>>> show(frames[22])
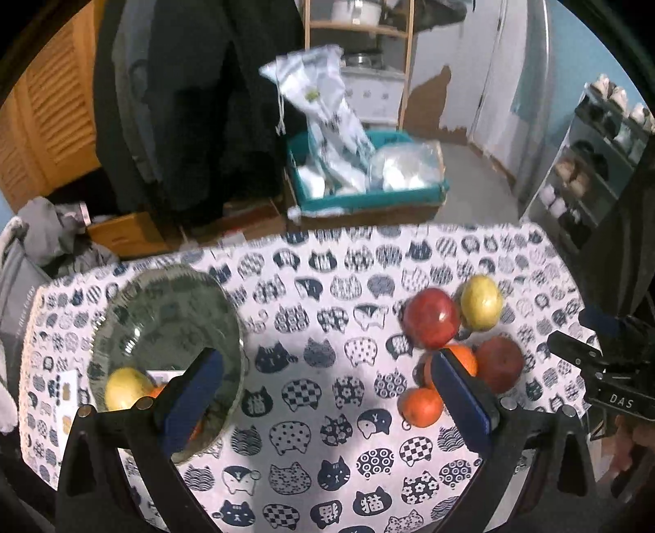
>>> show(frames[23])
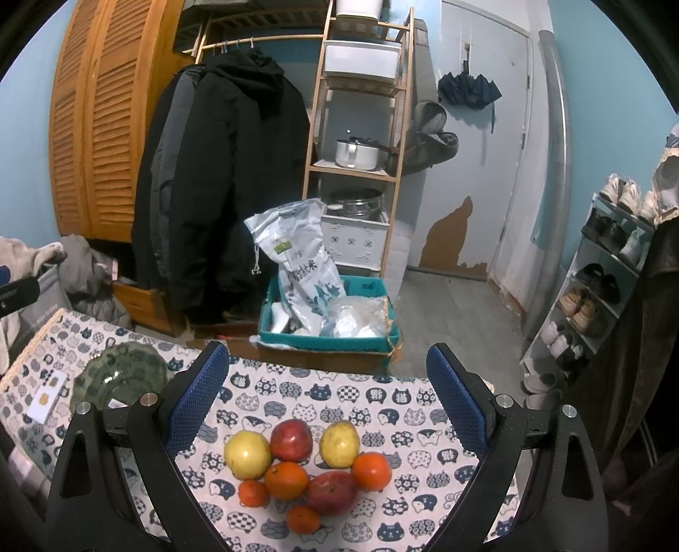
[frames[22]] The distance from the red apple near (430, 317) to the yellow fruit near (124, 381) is 36 cm.
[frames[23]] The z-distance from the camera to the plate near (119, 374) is 40 cm.
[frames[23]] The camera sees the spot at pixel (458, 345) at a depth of 114 cm.
